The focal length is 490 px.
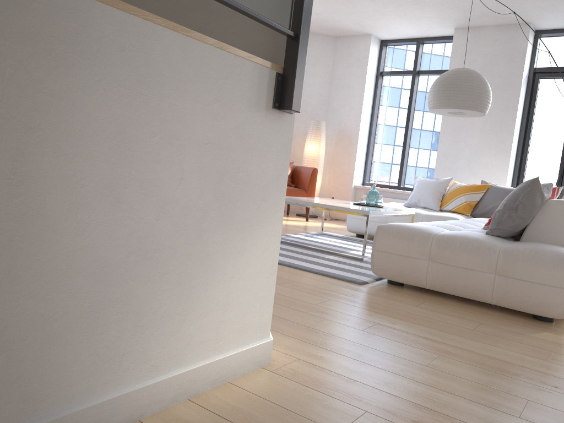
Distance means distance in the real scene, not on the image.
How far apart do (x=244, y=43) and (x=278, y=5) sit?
8.1 inches

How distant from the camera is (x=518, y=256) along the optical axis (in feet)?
9.47

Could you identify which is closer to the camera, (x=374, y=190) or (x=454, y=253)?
(x=454, y=253)

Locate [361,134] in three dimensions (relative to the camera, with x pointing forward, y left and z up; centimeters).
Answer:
(795, -129, 126)

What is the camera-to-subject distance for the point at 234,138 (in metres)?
1.49

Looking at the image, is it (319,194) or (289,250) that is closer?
(289,250)

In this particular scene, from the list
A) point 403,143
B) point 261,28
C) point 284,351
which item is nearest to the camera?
point 261,28

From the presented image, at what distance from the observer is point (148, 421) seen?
1.32 m

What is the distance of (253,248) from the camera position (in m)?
1.64

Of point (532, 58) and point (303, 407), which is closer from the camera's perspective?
point (303, 407)

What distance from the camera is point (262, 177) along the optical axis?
1.63m

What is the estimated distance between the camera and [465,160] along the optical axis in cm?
692

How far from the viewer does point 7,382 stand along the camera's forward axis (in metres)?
1.03

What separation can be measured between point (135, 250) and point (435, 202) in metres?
5.19

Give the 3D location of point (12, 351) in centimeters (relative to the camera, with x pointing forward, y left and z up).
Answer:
(103, 57, -29)

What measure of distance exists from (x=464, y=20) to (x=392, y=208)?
3297 mm

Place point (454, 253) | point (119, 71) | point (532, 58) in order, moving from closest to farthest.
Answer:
point (119, 71)
point (454, 253)
point (532, 58)

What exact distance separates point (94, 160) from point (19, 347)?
43 centimetres

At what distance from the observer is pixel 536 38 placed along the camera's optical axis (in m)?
6.70

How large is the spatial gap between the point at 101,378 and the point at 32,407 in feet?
0.57

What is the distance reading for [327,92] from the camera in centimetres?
819

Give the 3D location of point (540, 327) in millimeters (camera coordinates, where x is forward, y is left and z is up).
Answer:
(2751, -1456, -653)

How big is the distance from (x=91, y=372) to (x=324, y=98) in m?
7.47
